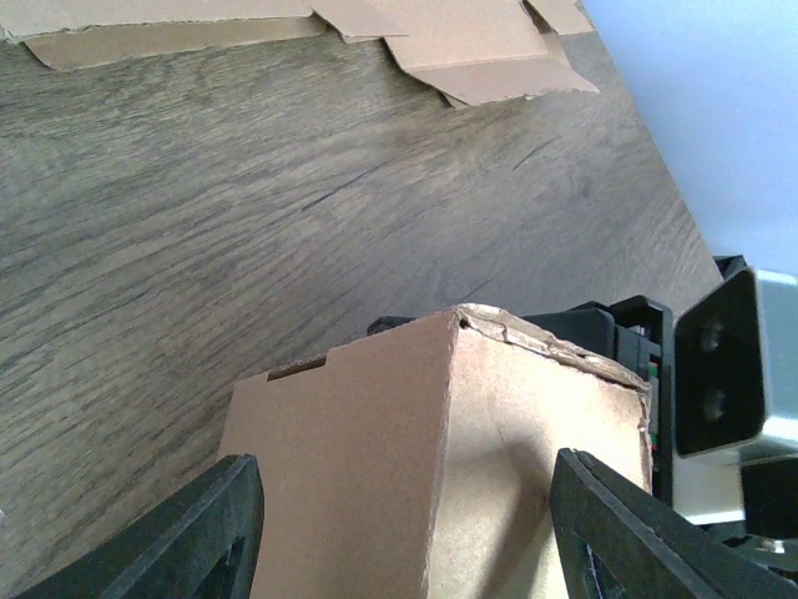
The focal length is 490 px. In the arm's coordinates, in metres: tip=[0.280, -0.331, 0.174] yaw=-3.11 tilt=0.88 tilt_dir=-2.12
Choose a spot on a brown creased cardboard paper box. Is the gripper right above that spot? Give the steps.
Brown creased cardboard paper box: pixel (405, 446)
Spot straight below the gripper: (407, 481)
Offset right in the picture ≈ -0.003 m
Offset up in the picture ≈ 0.007 m
Picture right, in the arm's axes = (cos(yaw), sin(yaw)) = (cos(-3.11), sin(-3.11)) = (-1.000, -0.032)
Picture up, in the arm's axes = (-sin(yaw), cos(yaw)) = (0.032, -1.000)
Move = offset right × picture right + offset up × picture up = -0.003 × (-1.000, -0.032) + 0.007 × (0.032, -1.000) = (0.003, -0.007) m
Goal = tip + move = (0.280, -0.331) + (0.003, -0.007) = (0.283, -0.338) m
Length of the move = √(0.003² + (-0.007)²) = 0.008 m
Lined up (within 0.02 m)? 0.008 < 0.02, so yes
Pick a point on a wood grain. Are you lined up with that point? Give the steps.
Wood grain: pixel (217, 211)
Spot straight below the gripper: (407, 481)
Offset right in the picture ≈ -0.009 m
Offset up in the picture ≈ 0.122 m
Picture right, in the arm's axes = (cos(yaw), sin(yaw)) = (cos(-3.11), sin(-3.11)) = (-1.000, -0.032)
Picture up, in the arm's axes = (-sin(yaw), cos(yaw)) = (0.032, -1.000)
Move = offset right × picture right + offset up × picture up = -0.009 × (-1.000, -0.032) + 0.122 × (0.032, -1.000) = (0.013, -0.122) m
Goal = tip + move = (0.280, -0.331) + (0.013, -0.122) = (0.293, -0.453) m
Length of the move = √(0.013² + (-0.122)²) = 0.123 m
Lined up (within 0.02 m)? 0.123 ≥ 0.02, so no
